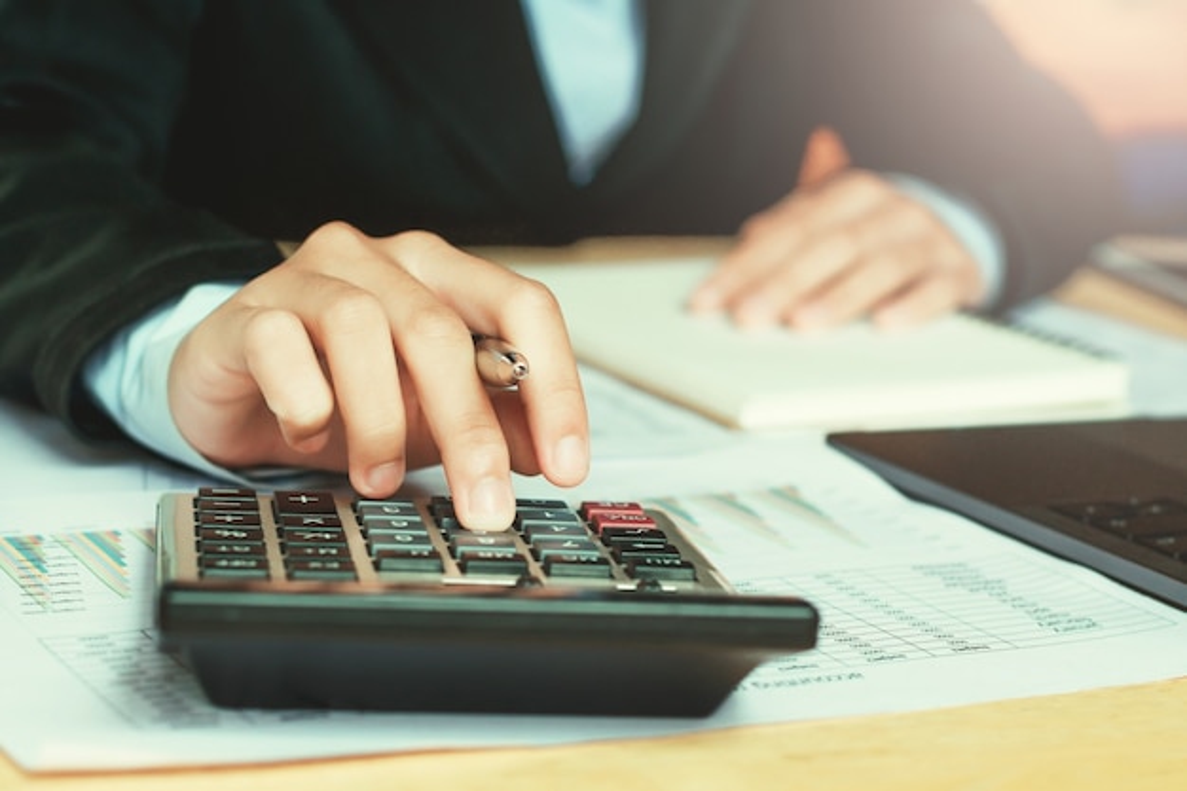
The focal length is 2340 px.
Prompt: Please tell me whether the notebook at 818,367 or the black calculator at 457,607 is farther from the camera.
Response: The notebook.

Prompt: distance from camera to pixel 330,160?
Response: 106.0 cm.

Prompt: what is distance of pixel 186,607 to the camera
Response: 45.7 cm.

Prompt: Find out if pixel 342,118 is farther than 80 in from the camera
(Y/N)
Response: N.

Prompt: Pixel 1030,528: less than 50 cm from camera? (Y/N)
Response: N.

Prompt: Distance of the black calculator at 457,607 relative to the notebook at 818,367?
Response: 36.3 cm.

